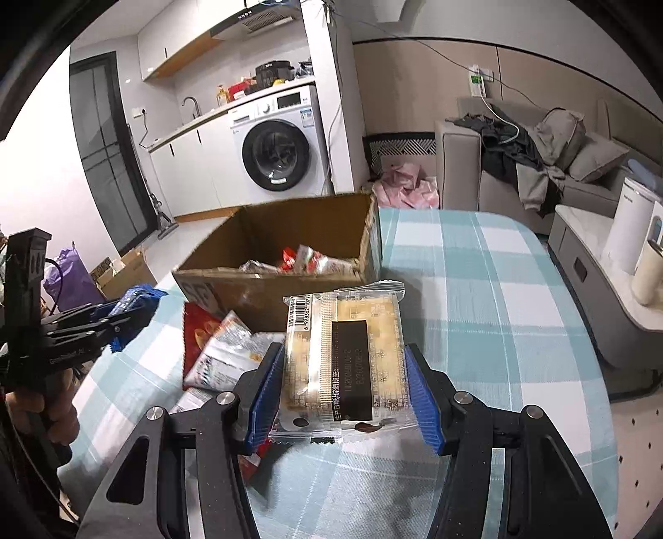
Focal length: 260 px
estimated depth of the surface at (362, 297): 14 centimetres
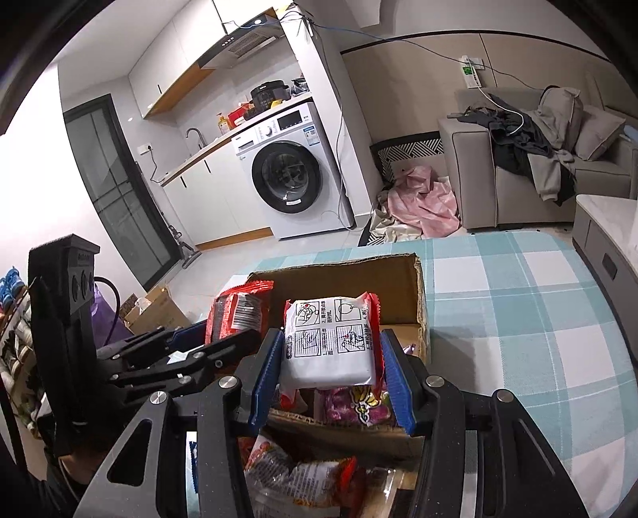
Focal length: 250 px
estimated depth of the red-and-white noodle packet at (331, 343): 11 centimetres
